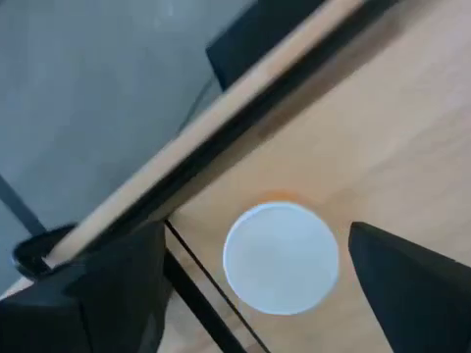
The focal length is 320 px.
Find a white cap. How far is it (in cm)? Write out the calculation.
Pixel: (281, 257)
Endpoints: (239, 216), (322, 300)
Size in the image = √((322 − 239)² + (300 − 216)²) = 118 px
Physical size ≈ 4.7 cm
Distance = focal length × physical size ÷ size in the image = 320 × 4.7 ÷ 118 = 12.7 cm
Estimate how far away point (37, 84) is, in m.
0.969
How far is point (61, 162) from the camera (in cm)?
98.1
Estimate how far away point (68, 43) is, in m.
0.936
